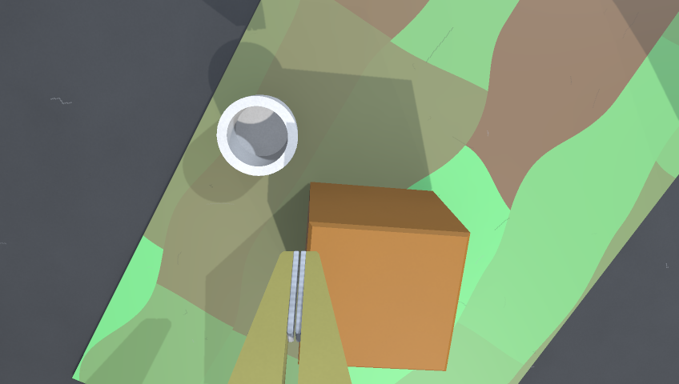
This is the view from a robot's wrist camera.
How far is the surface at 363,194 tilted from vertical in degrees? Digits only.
0
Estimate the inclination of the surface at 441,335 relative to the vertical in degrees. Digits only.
90
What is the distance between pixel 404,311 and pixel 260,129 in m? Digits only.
0.10
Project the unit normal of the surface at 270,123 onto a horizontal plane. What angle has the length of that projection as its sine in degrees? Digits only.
0
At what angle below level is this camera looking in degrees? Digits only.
74
